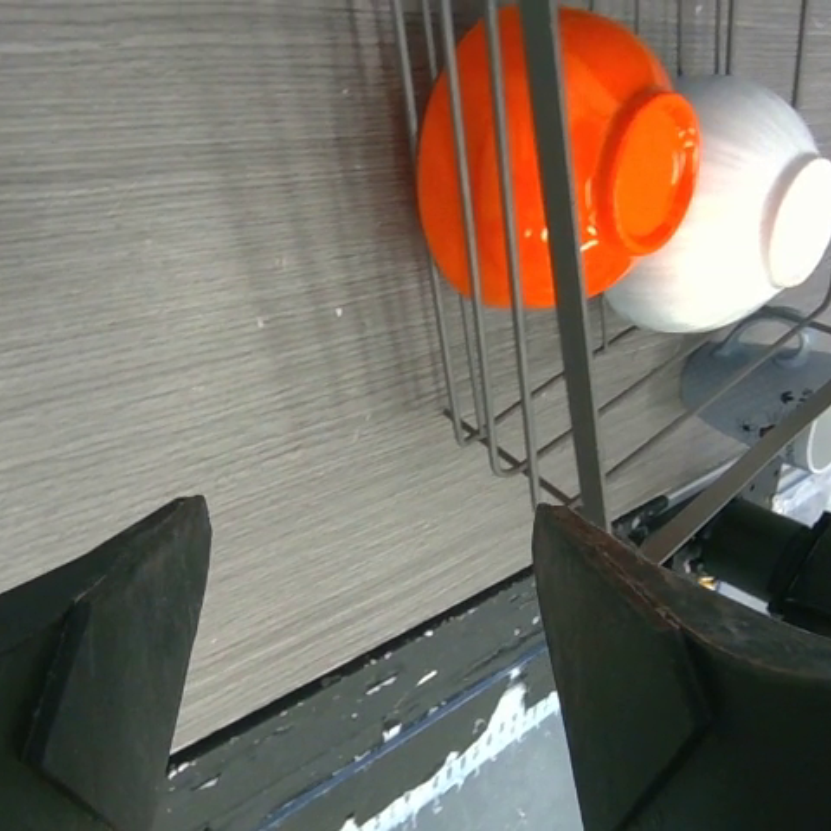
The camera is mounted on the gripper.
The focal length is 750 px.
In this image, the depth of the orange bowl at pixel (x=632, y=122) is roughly 229 millimetres.
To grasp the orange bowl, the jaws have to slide right.
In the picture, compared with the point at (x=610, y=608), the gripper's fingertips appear higher.
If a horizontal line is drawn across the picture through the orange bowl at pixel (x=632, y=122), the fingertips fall below it.
